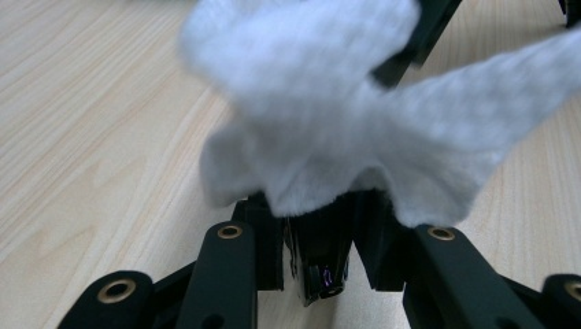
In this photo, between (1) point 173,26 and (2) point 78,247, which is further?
(1) point 173,26

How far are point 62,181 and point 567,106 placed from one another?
0.934ft

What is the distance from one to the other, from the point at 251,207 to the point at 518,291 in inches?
2.39

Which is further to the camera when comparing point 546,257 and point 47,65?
point 47,65

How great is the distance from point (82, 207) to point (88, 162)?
1.10 inches

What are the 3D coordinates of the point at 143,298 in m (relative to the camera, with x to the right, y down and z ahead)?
(-0.027, 0.025, 0.055)

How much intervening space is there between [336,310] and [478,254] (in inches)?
2.66

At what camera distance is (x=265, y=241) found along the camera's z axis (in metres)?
0.07

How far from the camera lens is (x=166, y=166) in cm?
15.4

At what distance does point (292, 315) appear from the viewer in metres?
0.11

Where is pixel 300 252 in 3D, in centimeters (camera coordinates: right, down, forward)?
(0.3, 2.6, 8.6)

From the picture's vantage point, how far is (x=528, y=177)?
14.7 centimetres

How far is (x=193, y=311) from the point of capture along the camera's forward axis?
47mm

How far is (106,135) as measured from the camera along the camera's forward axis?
0.549 feet

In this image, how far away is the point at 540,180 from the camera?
14.6 centimetres

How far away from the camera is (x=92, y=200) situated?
143mm
